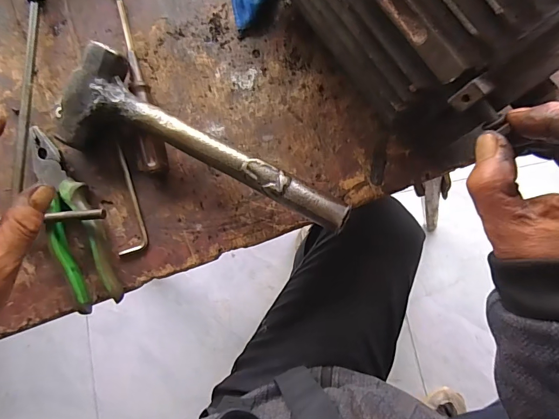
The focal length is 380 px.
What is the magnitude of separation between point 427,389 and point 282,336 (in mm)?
644

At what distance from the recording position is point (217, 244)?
0.386 m

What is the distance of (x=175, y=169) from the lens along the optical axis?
0.398 m

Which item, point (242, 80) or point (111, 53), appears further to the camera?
point (242, 80)

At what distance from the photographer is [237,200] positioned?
390 mm

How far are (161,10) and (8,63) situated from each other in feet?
0.590

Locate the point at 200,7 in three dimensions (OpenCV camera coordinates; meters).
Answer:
(-0.088, -0.223, 0.422)

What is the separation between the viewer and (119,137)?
39.5cm

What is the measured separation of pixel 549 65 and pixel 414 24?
8.1cm

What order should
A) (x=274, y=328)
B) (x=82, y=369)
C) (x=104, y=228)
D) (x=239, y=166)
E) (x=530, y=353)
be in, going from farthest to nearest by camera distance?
(x=82, y=369)
(x=274, y=328)
(x=104, y=228)
(x=239, y=166)
(x=530, y=353)

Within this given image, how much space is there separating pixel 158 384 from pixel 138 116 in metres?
0.830

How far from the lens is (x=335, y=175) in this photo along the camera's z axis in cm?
38.7

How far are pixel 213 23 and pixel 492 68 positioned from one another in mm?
301

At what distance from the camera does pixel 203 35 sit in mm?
417

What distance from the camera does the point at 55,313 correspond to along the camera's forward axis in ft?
1.260

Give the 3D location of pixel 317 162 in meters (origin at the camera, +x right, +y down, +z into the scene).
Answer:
(0.039, -0.048, 0.390)

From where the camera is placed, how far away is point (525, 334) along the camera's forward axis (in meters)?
0.230

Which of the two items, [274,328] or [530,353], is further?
[274,328]

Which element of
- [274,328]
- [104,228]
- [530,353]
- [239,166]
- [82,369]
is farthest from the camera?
[82,369]

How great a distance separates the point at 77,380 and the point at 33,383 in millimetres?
105

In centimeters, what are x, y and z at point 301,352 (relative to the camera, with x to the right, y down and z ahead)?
(2.4, 15.4, 41.1)

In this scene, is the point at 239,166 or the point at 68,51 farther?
the point at 68,51

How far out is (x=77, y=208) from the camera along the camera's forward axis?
1.240 feet
